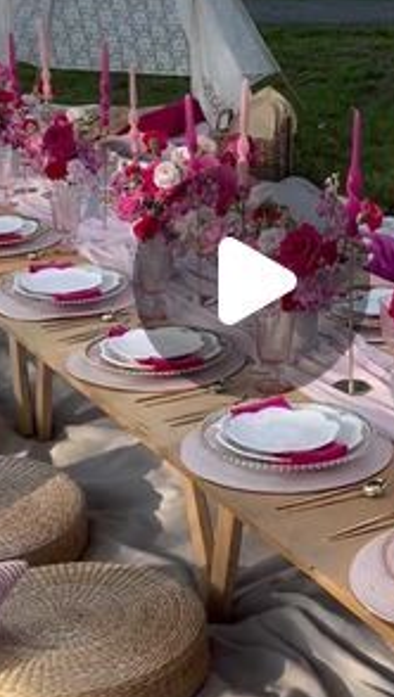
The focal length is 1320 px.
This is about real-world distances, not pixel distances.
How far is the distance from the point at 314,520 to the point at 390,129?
6.09 m

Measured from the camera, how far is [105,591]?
275cm

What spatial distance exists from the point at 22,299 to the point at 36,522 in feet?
2.13

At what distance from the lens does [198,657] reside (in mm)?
2643

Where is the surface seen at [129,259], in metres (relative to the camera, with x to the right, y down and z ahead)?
(-0.19, -0.25, 3.75)

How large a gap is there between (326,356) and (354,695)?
75 centimetres

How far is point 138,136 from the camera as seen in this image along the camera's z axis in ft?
12.8

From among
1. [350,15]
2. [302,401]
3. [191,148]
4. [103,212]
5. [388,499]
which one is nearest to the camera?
[388,499]

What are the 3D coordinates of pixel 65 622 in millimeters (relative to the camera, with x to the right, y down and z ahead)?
(-258, 537, 2640)

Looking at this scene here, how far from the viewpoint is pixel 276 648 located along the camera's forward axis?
2865mm

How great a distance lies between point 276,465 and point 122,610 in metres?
0.52

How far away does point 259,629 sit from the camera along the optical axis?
2953 millimetres

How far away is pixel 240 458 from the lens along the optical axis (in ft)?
7.97

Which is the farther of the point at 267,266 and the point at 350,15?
the point at 350,15

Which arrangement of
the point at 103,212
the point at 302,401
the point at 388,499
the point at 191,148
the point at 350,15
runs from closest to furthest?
the point at 388,499 < the point at 302,401 < the point at 191,148 < the point at 103,212 < the point at 350,15

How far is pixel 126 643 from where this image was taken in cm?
257

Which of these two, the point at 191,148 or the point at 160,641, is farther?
the point at 191,148

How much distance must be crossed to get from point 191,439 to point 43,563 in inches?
24.7

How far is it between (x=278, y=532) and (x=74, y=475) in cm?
160

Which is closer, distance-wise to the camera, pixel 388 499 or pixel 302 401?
pixel 388 499

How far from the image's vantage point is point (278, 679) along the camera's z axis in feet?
9.09

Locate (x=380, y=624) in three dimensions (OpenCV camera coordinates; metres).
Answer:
(0.27, 0.40, 1.95)

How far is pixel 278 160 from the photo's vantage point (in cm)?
515
